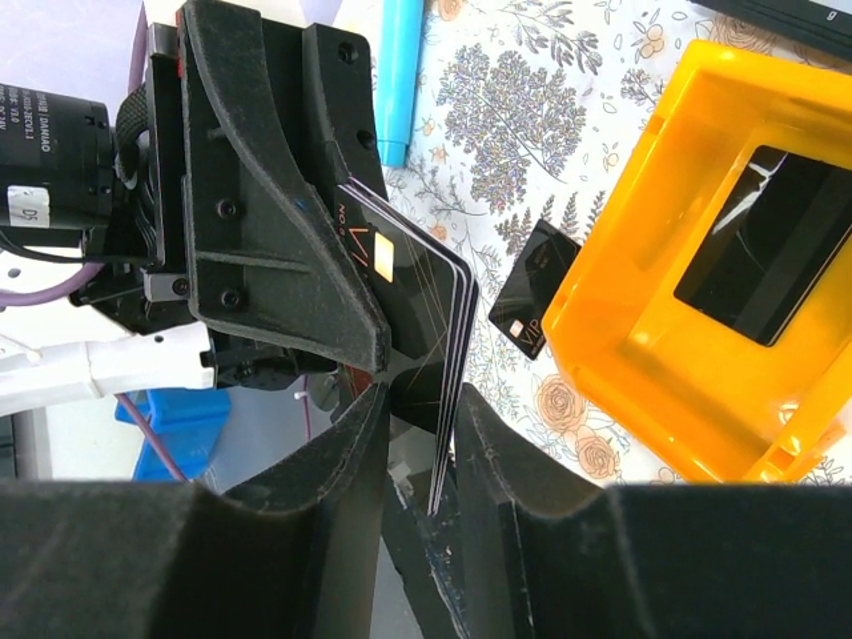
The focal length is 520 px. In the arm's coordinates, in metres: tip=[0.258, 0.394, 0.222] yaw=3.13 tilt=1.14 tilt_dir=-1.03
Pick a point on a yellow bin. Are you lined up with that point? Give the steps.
Yellow bin: pixel (699, 316)
Going straight down, the gripper lands at: (700, 368)
Error right in the image: about 0.001 m
Error up in the image: about 0.028 m
Image right, in the arm's axes = (cos(yaw), sin(yaw)) = (cos(3.13), sin(3.13)) = (-1.000, 0.012)
Image up, in the arm's axes = (-sin(yaw), cos(yaw)) = (-0.012, -1.000)
Move = error right * image right + error up * image up = 0.001 * (-1.000, 0.012) + 0.028 * (-0.012, -1.000) = (-0.001, -0.028) m
Target = tip + move = (0.258, 0.394) + (-0.001, -0.028) = (0.257, 0.366) m
Distance to move = sqrt((-0.001)^2 + (-0.028)^2) = 0.028 m
Lined up (within 0.02 m)? 0.028 >= 0.02, so no
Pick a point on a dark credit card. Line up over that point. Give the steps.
Dark credit card: pixel (542, 265)
Going straight down, the gripper lands at: (700, 368)
Error right in the image: about -0.104 m
Error up in the image: about 0.066 m
Image right, in the arm's axes = (cos(yaw), sin(yaw)) = (cos(3.13), sin(3.13)) = (-1.000, 0.012)
Image up, in the arm's axes = (-sin(yaw), cos(yaw)) = (-0.012, -1.000)
Move = error right * image right + error up * image up = -0.104 * (-1.000, 0.012) + 0.066 * (-0.012, -1.000) = (0.103, -0.067) m
Target = tip + move = (0.258, 0.394) + (0.103, -0.067) = (0.361, 0.327) m
Distance to move = sqrt(0.103^2 + (-0.067)^2) = 0.123 m
Lined up before the move (within 0.02 m)? 0.123 >= 0.02, so no
